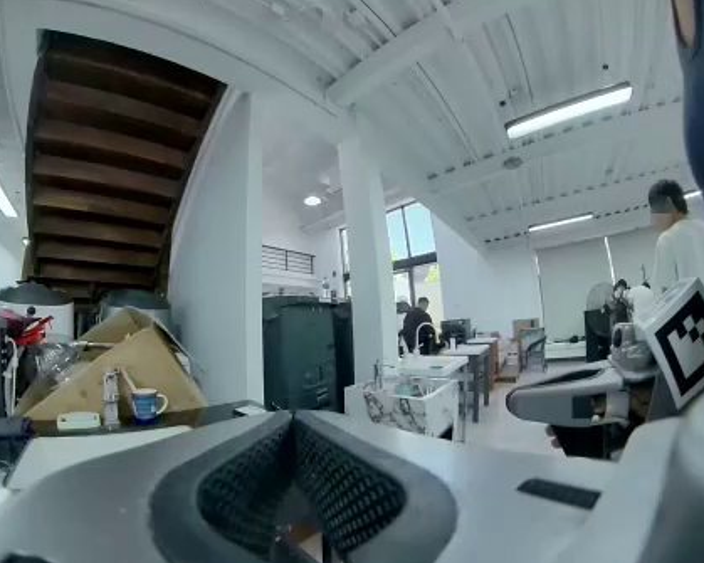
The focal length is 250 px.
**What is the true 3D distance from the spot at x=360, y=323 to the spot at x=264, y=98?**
~1.68 metres.

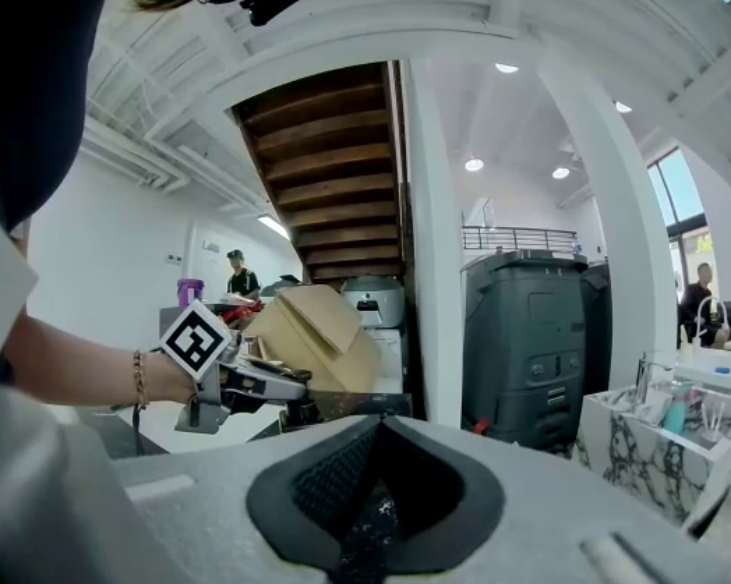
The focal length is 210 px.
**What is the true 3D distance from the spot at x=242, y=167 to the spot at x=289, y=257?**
~2.33 metres.

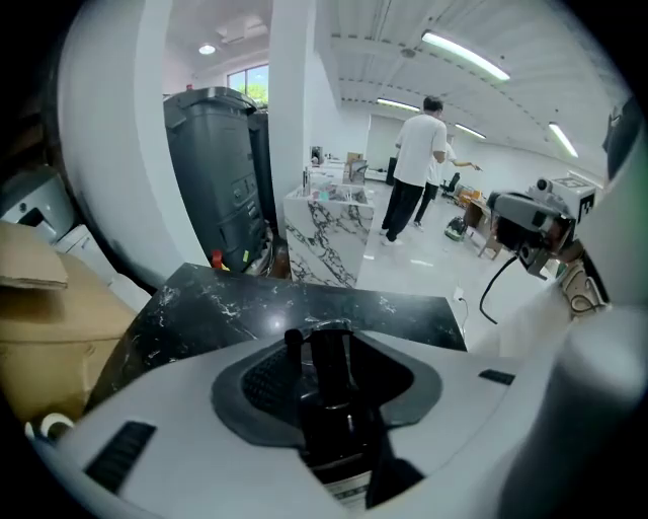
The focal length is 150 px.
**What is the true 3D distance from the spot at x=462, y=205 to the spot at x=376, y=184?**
~3.14 metres.

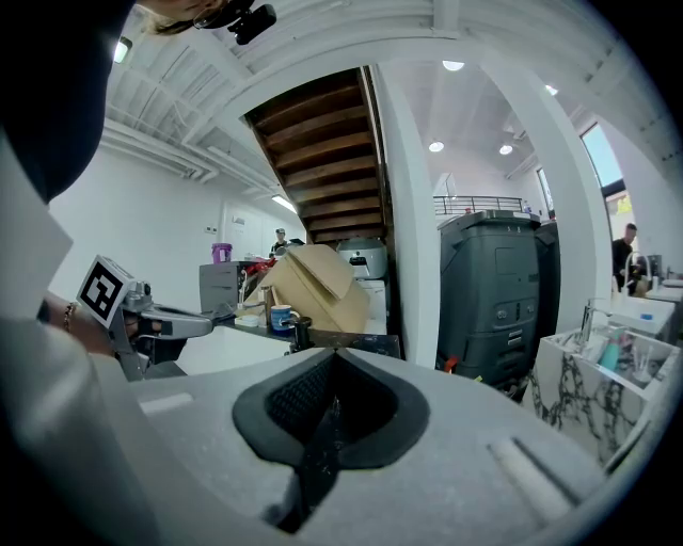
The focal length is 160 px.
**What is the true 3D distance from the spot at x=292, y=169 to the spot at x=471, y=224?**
~1.99 metres.

